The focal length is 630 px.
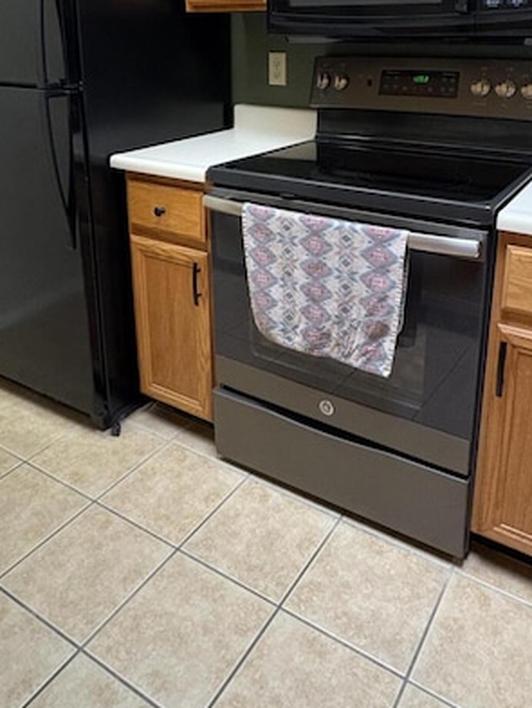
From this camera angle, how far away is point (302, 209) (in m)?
1.47

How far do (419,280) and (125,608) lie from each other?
1017 mm

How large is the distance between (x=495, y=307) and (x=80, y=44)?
1.30 metres

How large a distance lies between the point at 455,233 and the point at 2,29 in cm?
141

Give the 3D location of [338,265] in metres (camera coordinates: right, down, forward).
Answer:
(0.17, -0.22, 1.44)

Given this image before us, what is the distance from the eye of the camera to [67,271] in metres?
1.95

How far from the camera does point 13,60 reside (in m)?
1.70

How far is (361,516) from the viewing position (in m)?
1.85

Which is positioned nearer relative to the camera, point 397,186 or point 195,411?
point 397,186

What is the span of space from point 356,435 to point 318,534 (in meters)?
0.30

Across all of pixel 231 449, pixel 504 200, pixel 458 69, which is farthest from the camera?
pixel 231 449

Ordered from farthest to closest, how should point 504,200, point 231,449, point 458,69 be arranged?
point 231,449, point 458,69, point 504,200

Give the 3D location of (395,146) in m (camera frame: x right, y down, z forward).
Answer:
(0.40, -0.64, 1.80)

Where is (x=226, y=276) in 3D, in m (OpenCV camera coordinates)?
(-0.11, -0.23, 1.73)

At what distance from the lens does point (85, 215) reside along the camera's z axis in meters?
1.85

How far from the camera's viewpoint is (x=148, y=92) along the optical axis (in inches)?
73.5

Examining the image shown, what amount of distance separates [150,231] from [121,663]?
1.05 meters

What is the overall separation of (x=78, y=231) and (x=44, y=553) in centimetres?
85

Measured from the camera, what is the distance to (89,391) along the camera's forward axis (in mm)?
2132

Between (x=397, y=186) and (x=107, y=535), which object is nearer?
(x=397, y=186)

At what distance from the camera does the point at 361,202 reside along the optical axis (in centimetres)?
138

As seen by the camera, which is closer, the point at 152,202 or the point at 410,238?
the point at 410,238

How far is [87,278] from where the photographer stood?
76.1 inches
